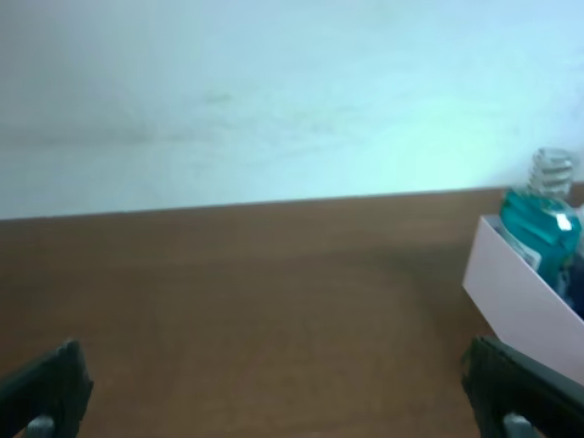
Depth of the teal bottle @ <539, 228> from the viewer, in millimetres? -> approximately 343 mm
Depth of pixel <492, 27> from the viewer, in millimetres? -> approximately 547 mm
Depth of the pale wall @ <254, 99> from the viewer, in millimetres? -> approximately 570 mm
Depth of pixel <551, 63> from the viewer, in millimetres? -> approximately 577 mm
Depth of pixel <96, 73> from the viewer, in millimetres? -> approximately 535 mm
